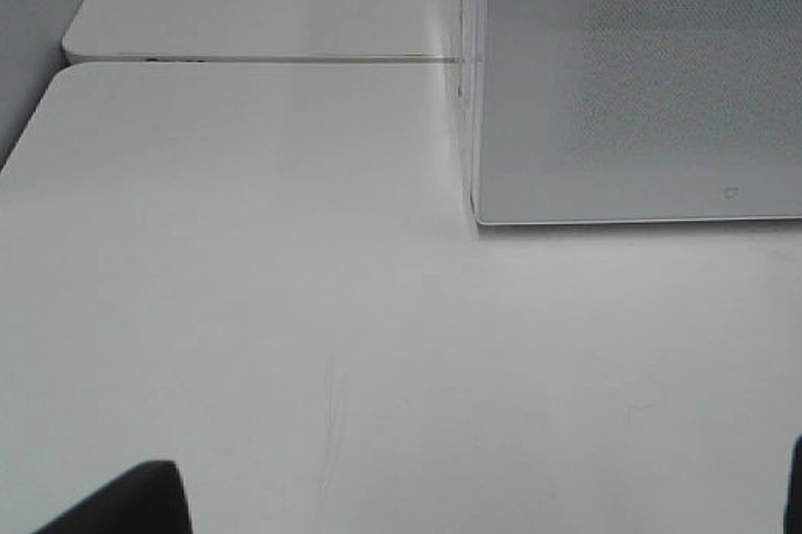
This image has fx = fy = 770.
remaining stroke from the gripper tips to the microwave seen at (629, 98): 0.372 m
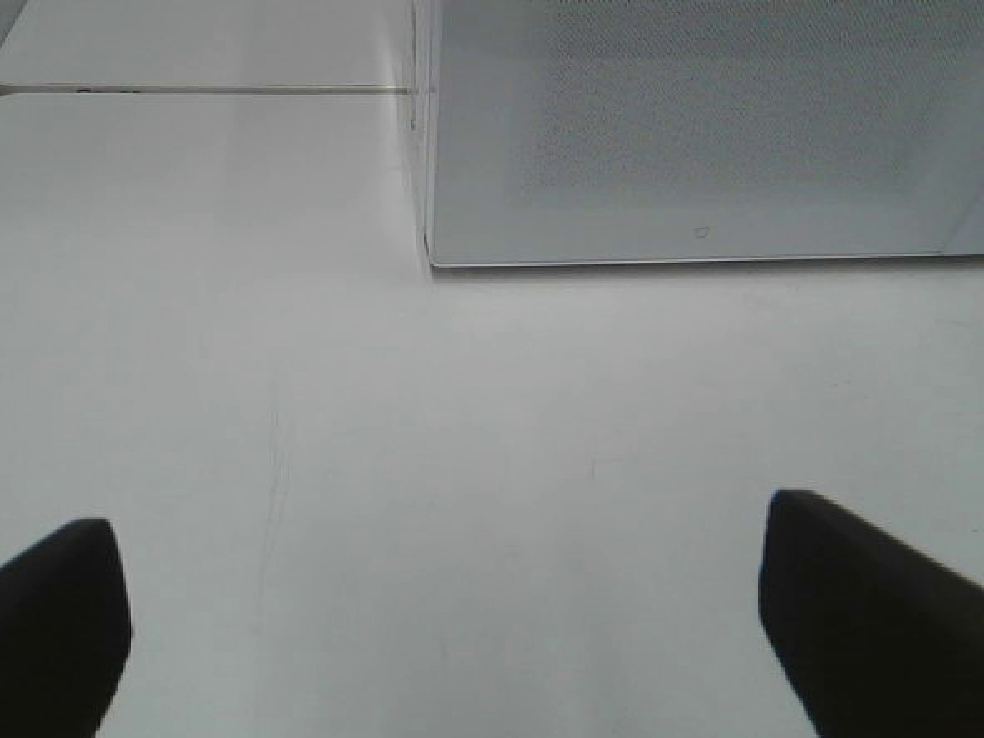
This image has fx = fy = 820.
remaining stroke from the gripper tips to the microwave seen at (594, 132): 0.375 m
